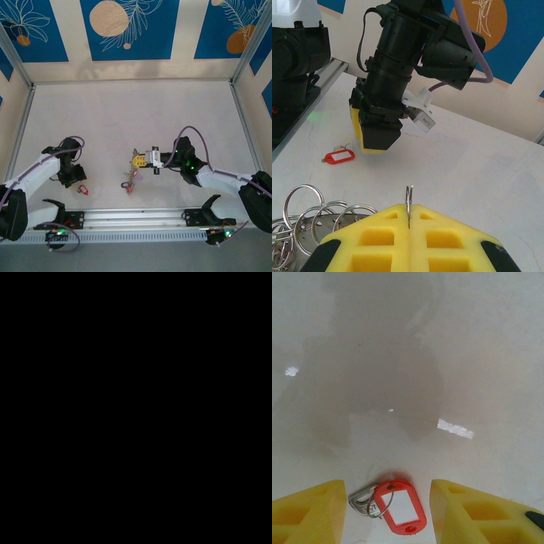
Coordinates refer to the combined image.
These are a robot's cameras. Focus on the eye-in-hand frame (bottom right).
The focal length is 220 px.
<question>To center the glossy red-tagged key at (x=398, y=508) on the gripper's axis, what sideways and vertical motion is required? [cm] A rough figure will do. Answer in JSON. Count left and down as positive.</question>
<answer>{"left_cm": -1, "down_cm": 3}</answer>
